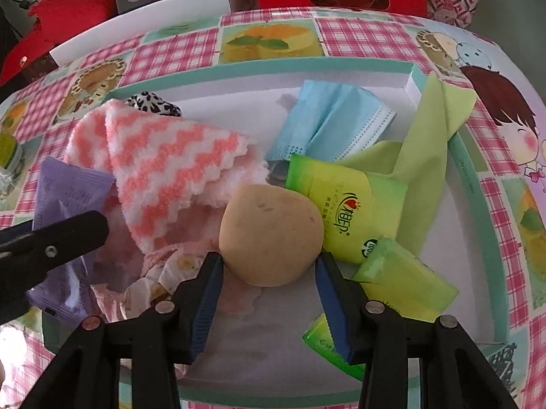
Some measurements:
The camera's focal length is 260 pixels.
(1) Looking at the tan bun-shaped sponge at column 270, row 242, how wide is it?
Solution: Roughly 4.8 centimeters.
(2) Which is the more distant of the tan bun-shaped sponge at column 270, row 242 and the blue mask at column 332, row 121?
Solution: The blue mask.
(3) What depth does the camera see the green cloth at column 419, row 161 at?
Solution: Roughly 13.6 centimeters.
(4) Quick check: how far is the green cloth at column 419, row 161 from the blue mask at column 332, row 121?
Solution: Roughly 6.2 centimeters.
